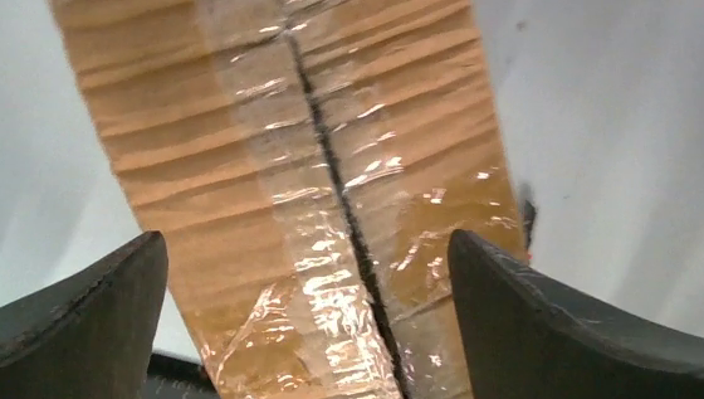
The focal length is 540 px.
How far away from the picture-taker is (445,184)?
0.704 ft

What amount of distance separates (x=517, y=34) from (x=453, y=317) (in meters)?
0.307

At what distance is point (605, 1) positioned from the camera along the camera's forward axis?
48.3 centimetres

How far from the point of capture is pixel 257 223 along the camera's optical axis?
199mm

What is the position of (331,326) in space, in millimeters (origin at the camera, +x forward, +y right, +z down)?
(212, -9, 49)

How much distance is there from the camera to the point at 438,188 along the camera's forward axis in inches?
8.41

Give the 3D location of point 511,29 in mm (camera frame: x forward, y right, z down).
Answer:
(451, 131, -141)

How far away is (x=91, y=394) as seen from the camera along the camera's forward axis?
9.6 centimetres

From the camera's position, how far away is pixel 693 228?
59.7 centimetres

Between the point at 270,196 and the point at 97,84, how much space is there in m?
0.074

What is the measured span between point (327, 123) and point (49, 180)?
0.240 m

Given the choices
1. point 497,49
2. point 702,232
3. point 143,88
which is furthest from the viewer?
point 702,232

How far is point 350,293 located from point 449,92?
86mm

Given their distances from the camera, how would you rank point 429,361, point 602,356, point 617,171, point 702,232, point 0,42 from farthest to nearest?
point 702,232
point 617,171
point 0,42
point 429,361
point 602,356

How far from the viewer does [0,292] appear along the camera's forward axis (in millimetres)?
349

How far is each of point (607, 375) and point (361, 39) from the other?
0.152 meters

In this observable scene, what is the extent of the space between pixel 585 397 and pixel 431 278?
0.466 ft

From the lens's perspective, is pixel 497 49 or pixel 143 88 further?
pixel 497 49

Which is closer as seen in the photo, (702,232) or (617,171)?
(617,171)

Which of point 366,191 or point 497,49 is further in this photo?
point 497,49

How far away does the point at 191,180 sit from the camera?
0.195 metres

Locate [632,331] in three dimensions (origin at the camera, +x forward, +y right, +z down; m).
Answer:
(0.083, 0.041, 0.020)

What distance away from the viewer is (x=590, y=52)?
0.489 m
